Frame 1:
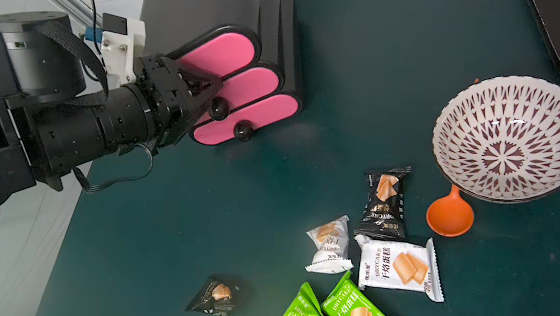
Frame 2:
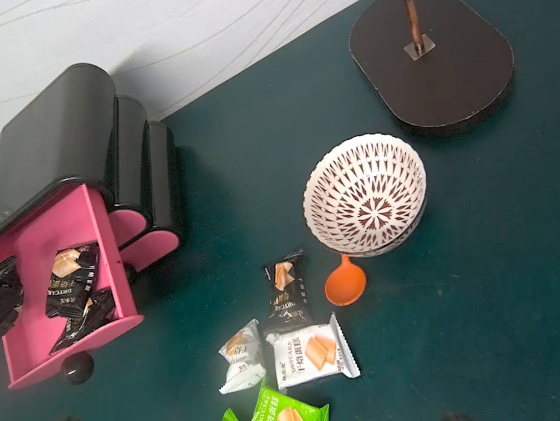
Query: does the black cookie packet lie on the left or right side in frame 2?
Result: left
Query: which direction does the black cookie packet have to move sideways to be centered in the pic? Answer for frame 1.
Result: left
